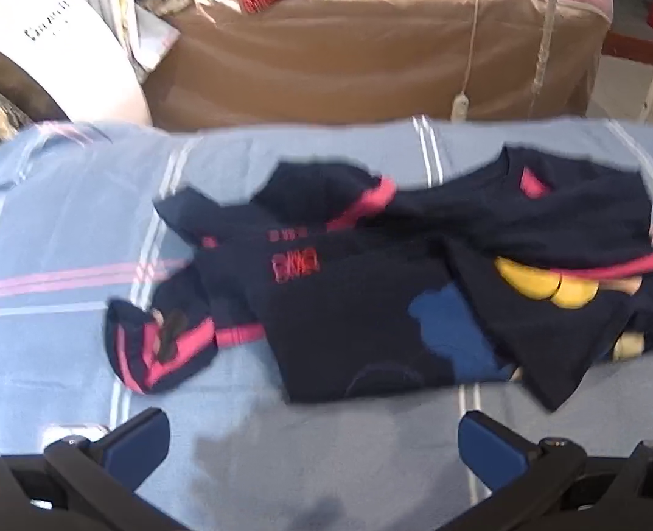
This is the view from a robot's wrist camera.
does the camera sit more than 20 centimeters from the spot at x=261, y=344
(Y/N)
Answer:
Y
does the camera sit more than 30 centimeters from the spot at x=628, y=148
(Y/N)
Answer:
Y
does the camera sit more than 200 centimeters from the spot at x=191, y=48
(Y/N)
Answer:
N
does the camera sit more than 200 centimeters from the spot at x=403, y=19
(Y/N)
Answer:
N
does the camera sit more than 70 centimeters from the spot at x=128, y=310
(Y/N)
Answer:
N
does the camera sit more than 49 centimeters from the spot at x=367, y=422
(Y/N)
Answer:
N
